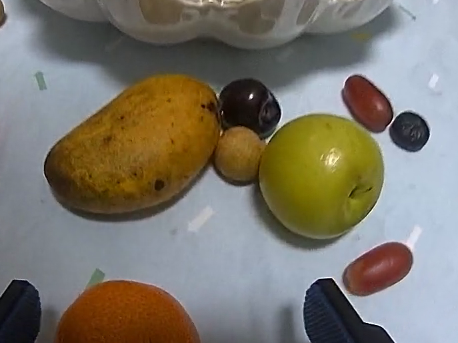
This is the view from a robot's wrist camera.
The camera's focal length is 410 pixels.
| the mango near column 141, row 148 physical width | 4.5 cm |
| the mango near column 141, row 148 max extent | 7.4 cm |
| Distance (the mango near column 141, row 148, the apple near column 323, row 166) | 6.5 cm |
